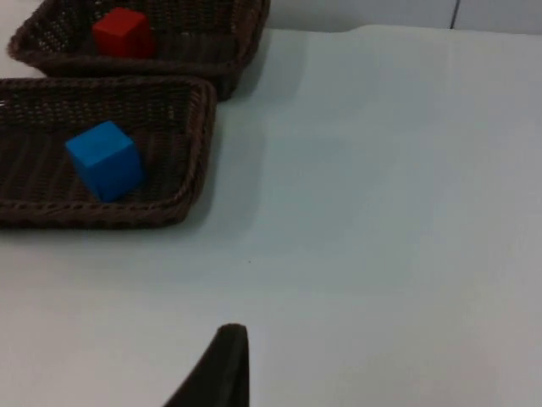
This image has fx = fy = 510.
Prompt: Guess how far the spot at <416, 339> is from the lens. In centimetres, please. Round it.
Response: 42cm.

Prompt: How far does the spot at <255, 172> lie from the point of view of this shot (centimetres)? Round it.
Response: 55cm.

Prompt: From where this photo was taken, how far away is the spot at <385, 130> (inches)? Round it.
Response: 23in.

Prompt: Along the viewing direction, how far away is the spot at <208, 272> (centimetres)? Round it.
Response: 47cm.

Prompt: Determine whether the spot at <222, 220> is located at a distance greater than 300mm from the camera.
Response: Yes.

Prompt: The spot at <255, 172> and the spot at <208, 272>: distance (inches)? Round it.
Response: 5in.

